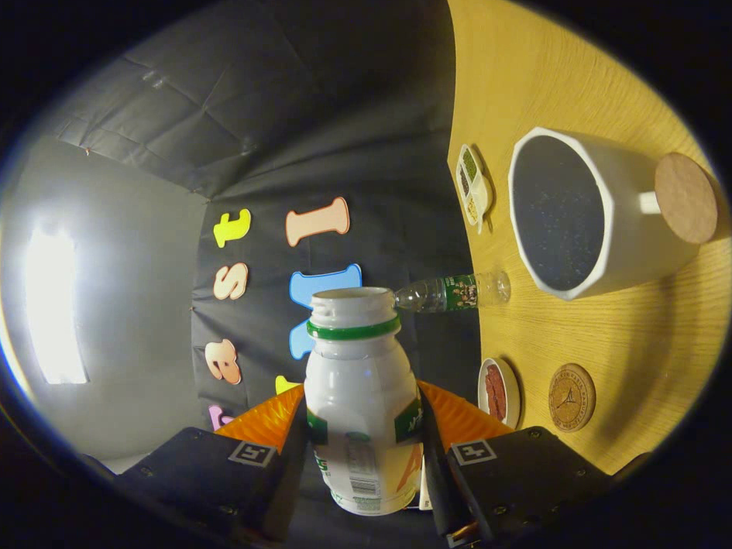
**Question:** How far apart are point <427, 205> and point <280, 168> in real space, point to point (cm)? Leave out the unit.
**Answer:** 63.6

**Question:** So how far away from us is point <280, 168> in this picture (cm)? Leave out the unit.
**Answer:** 94.9

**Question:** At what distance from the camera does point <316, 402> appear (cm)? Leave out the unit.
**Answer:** 9.3

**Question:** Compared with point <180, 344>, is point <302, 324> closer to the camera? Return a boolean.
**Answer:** true

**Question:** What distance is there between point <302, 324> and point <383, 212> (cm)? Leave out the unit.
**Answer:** 54.2

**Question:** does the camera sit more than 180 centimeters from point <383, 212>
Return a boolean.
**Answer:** false

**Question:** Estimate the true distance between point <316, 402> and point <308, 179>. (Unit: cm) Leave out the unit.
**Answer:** 102.2

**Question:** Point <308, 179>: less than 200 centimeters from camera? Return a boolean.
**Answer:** true

